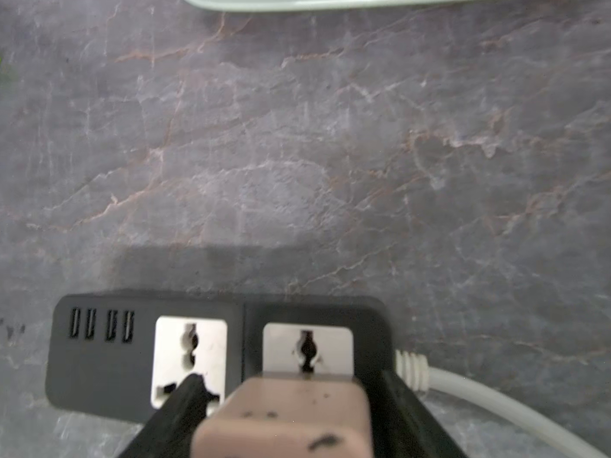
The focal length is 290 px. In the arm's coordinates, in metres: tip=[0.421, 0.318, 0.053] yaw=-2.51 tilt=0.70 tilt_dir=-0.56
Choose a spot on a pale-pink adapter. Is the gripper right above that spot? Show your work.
Pale-pink adapter: at (286, 430)
Spot straight below the gripper: (294, 386)
Offset right in the picture: about 0.006 m, ignoring height (the point only appears left of the landing spot because of the viewpoint)
Offset up in the picture: about 0.000 m
Picture right, in the arm's axes = (cos(yaw), sin(yaw)) = (cos(-2.51), sin(-2.51)) = (-0.807, -0.590)
Picture up, in the arm's axes = (-sin(yaw), cos(yaw)) = (0.590, -0.807)
Move = offset right * picture right + offset up * picture up = 0.006 * (-0.807, -0.590) + 0.000 * (0.590, -0.807) = (-0.005, -0.004) m
Target = tip + move = (0.421, 0.318) + (-0.005, -0.004) = (0.416, 0.314) m
Distance to move = sqrt((-0.005)^2 + (-0.004)^2) = 0.006 m
Lined up (within 0.02 m)? 0.006 < 0.02, so yes
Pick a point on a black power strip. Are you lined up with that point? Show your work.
Black power strip: at (101, 358)
Spot straight below the gripper: (294, 386)
Offset right in the picture: about -0.093 m
Offset up in the picture: about -0.002 m
Picture right, in the arm's axes = (cos(yaw), sin(yaw)) = (cos(-2.51), sin(-2.51)) = (-0.807, -0.590)
Picture up, in the arm's axes = (-sin(yaw), cos(yaw)) = (0.590, -0.807)
Move = offset right * picture right + offset up * picture up = -0.093 * (-0.807, -0.590) + (-0.002) * (0.590, -0.807) = (0.074, 0.056) m
Target = tip + move = (0.421, 0.318) + (0.074, 0.056) = (0.495, 0.374) m
Distance to move = sqrt(0.074^2 + 0.056^2) = 0.093 m
Lined up (within 0.02 m)? 0.093 >= 0.02, so no
